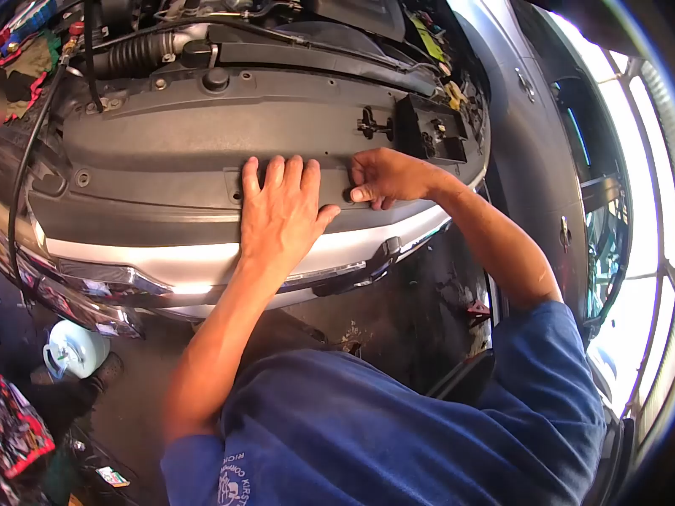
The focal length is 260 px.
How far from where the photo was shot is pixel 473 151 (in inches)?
24.66

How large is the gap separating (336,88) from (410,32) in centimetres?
39.4

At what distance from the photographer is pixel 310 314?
4.625 feet

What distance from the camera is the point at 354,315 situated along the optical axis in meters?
1.545

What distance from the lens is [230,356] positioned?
255mm

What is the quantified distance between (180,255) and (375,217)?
326 mm

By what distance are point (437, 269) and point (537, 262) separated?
1.799 metres

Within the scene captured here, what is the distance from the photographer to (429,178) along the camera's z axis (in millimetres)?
299

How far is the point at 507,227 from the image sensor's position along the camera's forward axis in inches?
10.58

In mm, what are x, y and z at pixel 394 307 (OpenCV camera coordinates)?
(395, 371, 1710)

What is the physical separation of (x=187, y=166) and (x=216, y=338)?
190mm

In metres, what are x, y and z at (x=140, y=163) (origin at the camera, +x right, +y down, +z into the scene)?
(-0.202, -0.095, 0.200)

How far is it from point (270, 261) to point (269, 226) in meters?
0.038

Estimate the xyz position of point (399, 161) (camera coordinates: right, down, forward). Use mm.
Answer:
(82, -116, 311)

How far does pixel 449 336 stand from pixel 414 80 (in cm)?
207.3

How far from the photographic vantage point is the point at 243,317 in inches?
10.26

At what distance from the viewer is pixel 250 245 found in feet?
0.909

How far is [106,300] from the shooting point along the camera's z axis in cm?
61.0
